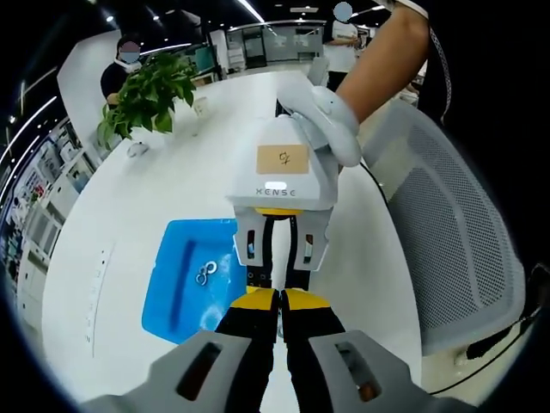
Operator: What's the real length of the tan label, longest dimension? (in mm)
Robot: roughly 25 mm
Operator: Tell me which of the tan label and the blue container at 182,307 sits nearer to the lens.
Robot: the tan label
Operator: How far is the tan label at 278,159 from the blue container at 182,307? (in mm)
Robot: roughly 243 mm
